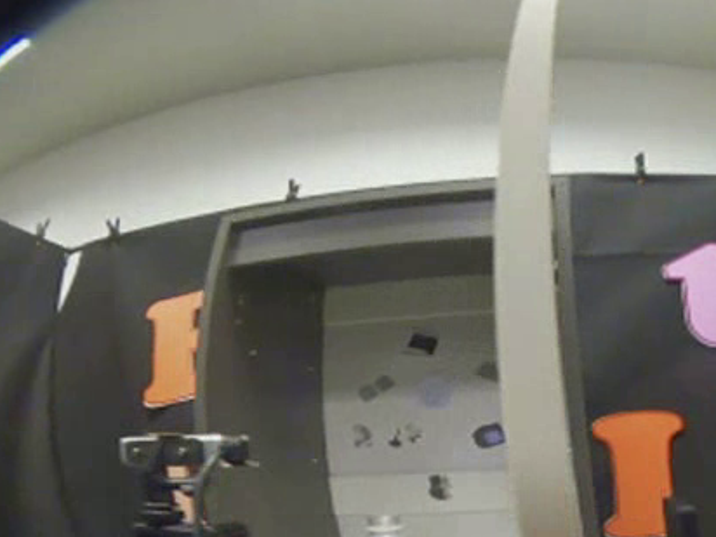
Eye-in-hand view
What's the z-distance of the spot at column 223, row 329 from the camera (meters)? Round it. 0.70 metres
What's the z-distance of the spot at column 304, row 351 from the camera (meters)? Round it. 0.92 metres
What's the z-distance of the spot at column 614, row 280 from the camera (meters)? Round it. 1.10 metres
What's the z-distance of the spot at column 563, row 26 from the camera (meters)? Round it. 1.91 metres
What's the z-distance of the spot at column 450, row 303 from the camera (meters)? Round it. 0.96 metres
